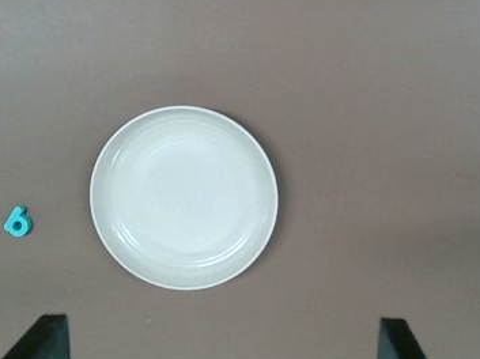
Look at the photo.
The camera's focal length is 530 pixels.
1. Let me know the depth of the beige plate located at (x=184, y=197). I need it in millimetres. A rough figure will do. Spell it out.
Five hundred seventy-two millimetres.
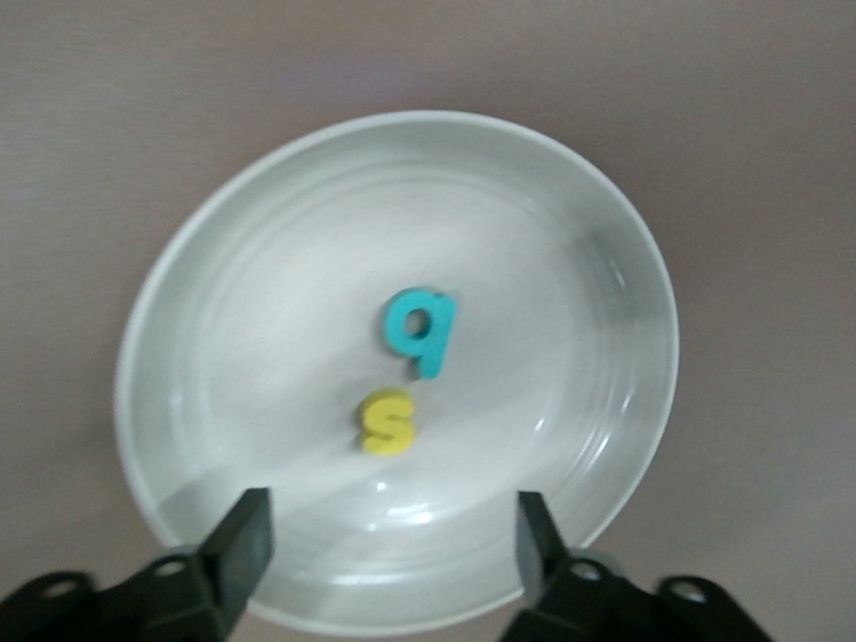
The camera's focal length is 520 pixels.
2. Let me know the depth of the beige plate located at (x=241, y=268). I need it in millimetres. A rough figure will do. Spell it out.
One hundred seventy millimetres.
